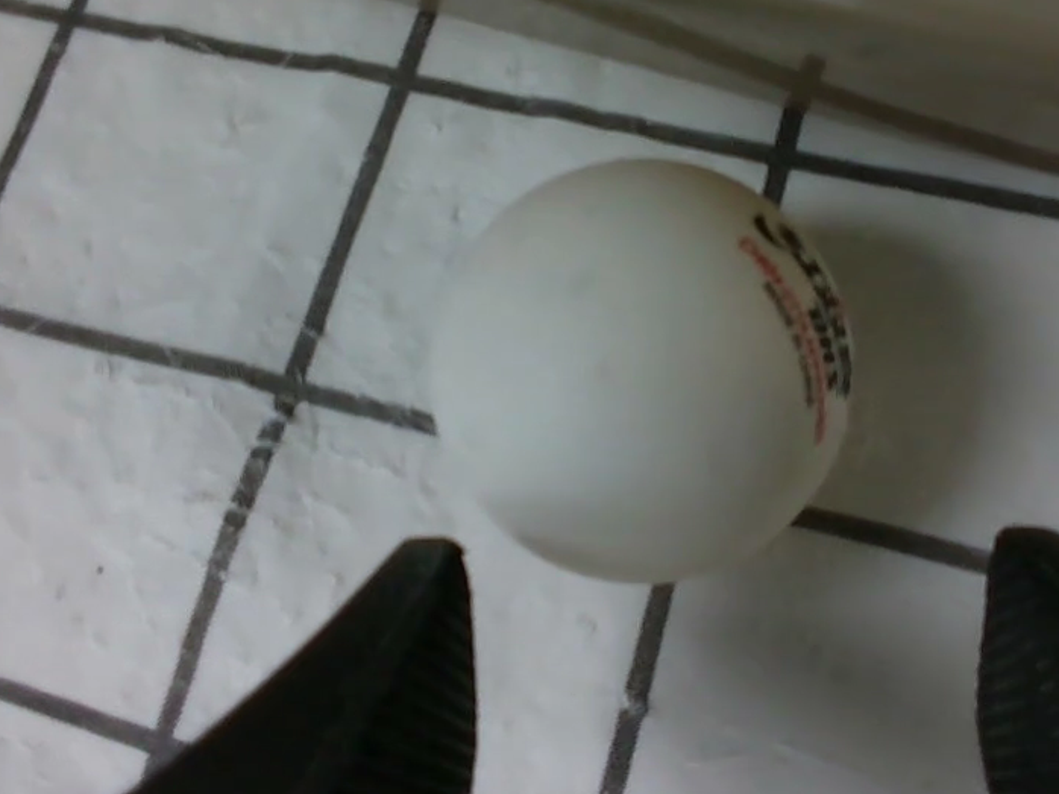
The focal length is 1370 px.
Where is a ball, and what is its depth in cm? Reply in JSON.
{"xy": [639, 369], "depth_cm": 11.4}
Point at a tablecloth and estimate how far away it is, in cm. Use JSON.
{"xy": [131, 164], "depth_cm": 17.0}
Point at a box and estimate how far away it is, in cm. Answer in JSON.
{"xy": [889, 12], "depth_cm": 6.2}
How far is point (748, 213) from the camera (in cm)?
12.2
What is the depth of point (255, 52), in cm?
17.3
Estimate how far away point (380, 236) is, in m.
0.162
